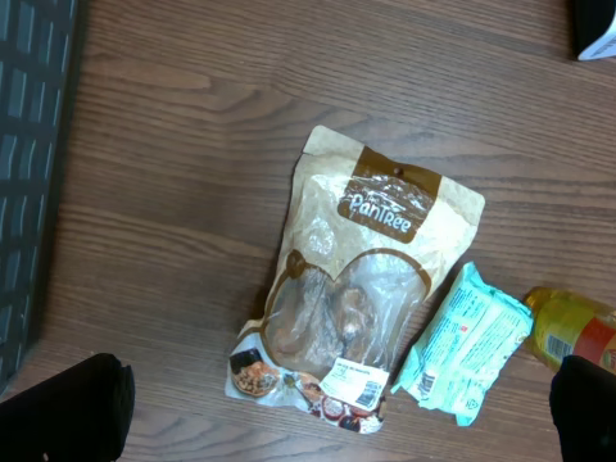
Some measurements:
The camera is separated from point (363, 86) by 33.8 cm.
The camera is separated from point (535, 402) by 37.0 cm.
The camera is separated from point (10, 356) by 29.5 cm.
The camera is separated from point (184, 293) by 35.2 cm.
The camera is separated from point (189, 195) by 34.3 cm.
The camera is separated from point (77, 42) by 31.3 cm.
